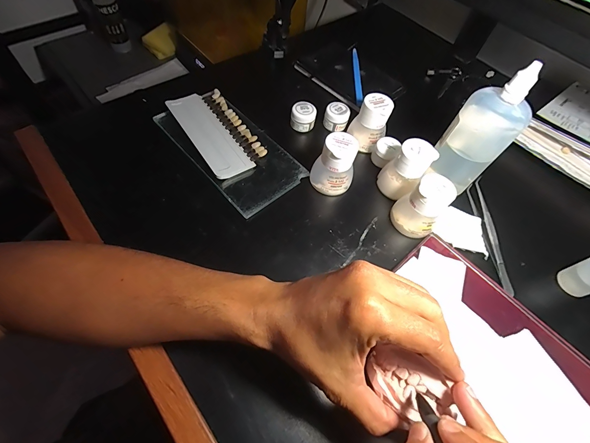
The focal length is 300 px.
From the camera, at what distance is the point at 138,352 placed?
25.5cm

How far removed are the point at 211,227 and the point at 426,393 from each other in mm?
239

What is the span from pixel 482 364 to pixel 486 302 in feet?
0.194

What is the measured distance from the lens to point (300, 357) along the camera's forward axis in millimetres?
201

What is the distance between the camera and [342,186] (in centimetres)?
35.7

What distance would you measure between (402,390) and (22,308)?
276mm

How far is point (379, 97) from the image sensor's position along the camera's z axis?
14.81 inches

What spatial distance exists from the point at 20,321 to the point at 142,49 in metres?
0.792

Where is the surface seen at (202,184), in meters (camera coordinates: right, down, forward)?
(-0.109, -0.044, 0.351)

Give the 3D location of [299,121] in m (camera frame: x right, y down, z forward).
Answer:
(0.005, -0.134, 0.400)

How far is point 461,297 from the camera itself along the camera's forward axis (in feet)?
1.012

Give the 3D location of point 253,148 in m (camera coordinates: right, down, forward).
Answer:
(-0.054, -0.094, 0.381)

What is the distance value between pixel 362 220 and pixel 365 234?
0.060ft

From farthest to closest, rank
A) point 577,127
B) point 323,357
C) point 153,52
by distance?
point 153,52 > point 577,127 > point 323,357

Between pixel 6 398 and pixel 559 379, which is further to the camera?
pixel 6 398

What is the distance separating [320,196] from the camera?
1.212 ft

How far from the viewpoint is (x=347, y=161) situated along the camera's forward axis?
33.6cm

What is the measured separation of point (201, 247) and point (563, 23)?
664 millimetres

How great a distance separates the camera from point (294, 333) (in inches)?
7.92

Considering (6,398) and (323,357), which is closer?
(323,357)

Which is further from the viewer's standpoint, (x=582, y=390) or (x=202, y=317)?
(x=582, y=390)

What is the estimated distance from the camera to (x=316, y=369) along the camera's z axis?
200 millimetres

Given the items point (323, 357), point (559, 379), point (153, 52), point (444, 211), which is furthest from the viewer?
point (153, 52)
